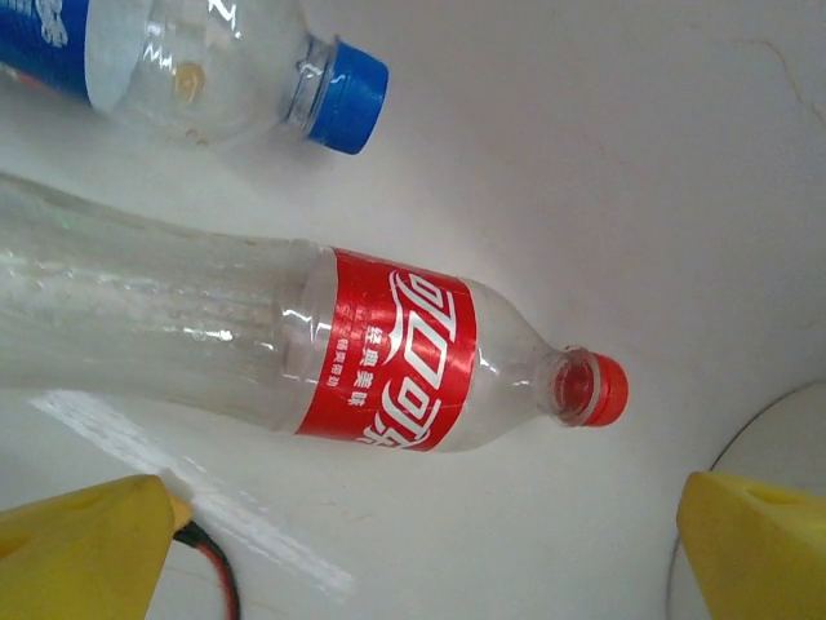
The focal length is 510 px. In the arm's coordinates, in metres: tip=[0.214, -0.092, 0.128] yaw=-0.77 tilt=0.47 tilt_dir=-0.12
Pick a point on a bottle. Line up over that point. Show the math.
Bottle: at (291, 336)
Spot straight below the gripper: (348, 403)
Error right in the picture ≈ -0.014 m
Error up in the picture ≈ 0.020 m
Picture right, in the arm's axes = (cos(yaw), sin(yaw)) = (cos(-0.77), sin(-0.77)) = (0.718, -0.696)
Picture up, in the arm's axes = (-sin(yaw), cos(yaw)) = (0.696, 0.718)
Move = error right × picture right + error up × picture up = -0.014 × (0.718, -0.696) + 0.020 × (0.696, 0.718) = (0.004, 0.024) m
Target = tip + move = (0.214, -0.092) + (0.004, 0.024) = (0.218, -0.068) m
Length of the move = √(0.004² + 0.024²) = 0.024 m
Lined up before moving (within 0.02 m)? 0.024 ≥ 0.02, so no
